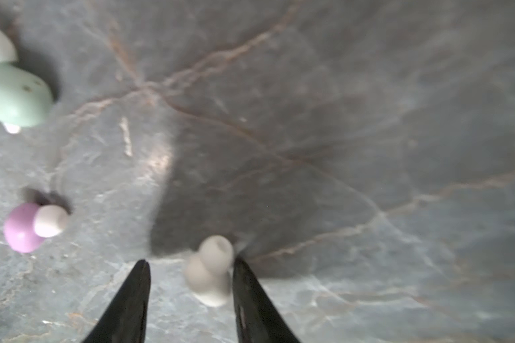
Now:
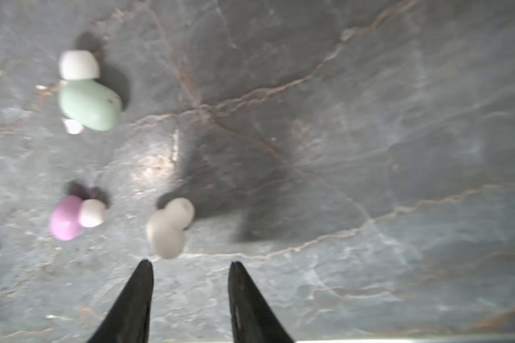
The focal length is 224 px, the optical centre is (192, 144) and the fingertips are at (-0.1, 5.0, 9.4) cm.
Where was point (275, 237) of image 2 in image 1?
[262, 239]
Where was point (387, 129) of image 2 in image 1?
[398, 91]
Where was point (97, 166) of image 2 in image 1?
[48, 168]
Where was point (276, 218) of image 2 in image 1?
[260, 216]
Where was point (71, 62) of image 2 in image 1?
out of view
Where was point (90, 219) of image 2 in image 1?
[48, 228]
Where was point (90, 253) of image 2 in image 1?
[65, 261]
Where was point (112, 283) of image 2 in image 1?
[95, 291]
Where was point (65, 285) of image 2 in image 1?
[51, 292]
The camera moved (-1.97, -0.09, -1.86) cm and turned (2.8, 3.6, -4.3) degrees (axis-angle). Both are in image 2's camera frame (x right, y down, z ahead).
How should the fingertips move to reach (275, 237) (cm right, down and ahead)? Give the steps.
Same point in image 1: (262, 239)
Lens distortion: small
Corrected for the turn = (262, 239) rotated by (-2.8, -3.6, 4.3) degrees = (241, 255)
Disparity in x = 241 − 275 = -34 px
Pixels from centre = 241 − 192 = 49 px
Depth = (focal length × move right − pixels from centre × move ahead) ÷ disparity = (224 × (-1.97) − 49 × (-1.86)) ÷ (-34) = (-441.28 − (-91.14)) ÷ (-34) = -350.14 ÷ (-34) = 10.3 cm
Right of the camera ≈ 3.8 cm
Down from the camera ≈ 4.0 cm
From the fingertips = (right, down, depth) − fingertips = (3.8, 4.0, 10.3) − (-0.1, 5.0, 9.4) = (3.9, -1.0, 0.9) cm
If I closed now, would that point be between the fingertips? maybe
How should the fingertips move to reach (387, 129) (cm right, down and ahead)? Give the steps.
Same point in image 1: (398, 91)
Lens distortion: small, but non-square pixels can throw off triangulation
Depth ≈ 7.6 cm
Right of the camera = (x − centre x) × depth ÷ focal length = (387 − 192) × 7.6 ÷ 224 = 6.6 cm
Down from the camera = (y − centre y) × depth ÷ focal length = (129 − 144) × 7.6 ÷ 224 = -0.5 cm
From the fingertips = (right, down, depth) − fingertips = (6.6, -0.5, 7.6) − (-0.1, 5.0, 9.4) = (6.7, -5.5, -1.8) cm
If I closed now, would that point be between the fingertips? no
